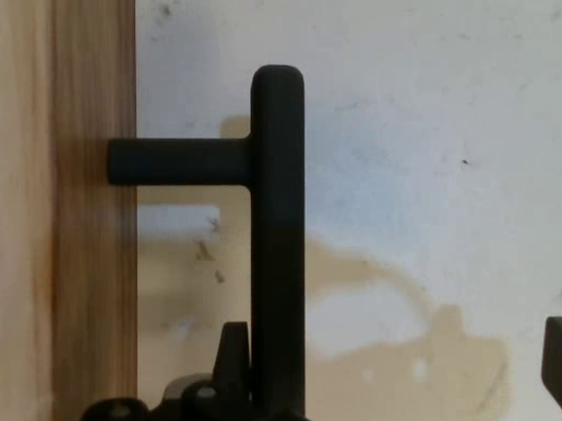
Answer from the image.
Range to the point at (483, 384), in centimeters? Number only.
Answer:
25.8
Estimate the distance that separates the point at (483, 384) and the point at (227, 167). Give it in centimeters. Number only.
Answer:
14.1
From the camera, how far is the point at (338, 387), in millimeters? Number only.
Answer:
256
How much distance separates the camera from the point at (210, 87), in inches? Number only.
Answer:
10.1
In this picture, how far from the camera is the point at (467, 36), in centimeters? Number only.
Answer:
26.2
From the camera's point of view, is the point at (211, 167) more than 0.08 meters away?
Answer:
Yes.
